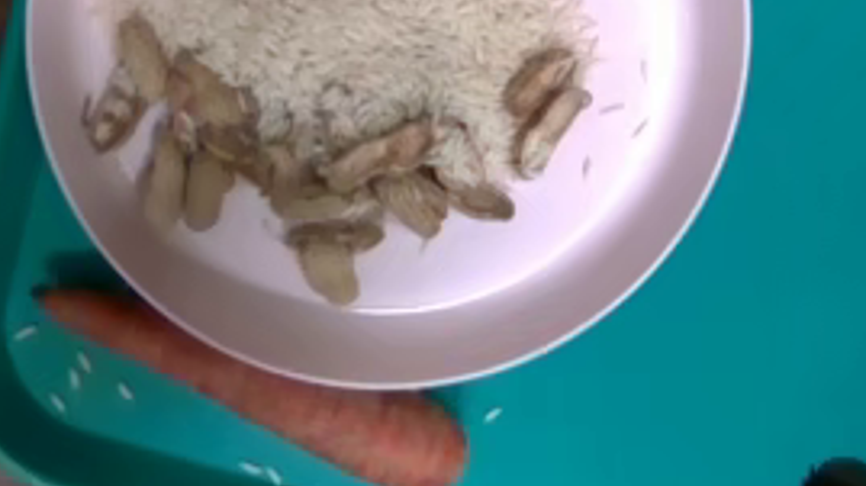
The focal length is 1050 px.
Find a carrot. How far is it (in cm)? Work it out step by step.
Location: (381, 432)
Endpoints: (74, 333), (466, 461)
Apparent span = sqrt((466 - 74)^2 + (461 - 333)^2) = 412 px
Actual span: about 11.7 cm
Distance from the camera = focal length * actual span / apparent span = 1050 * 11.7 / 412 = 29.8 cm
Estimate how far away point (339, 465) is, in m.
0.30
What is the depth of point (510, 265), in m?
0.30
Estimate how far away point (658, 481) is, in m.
0.32
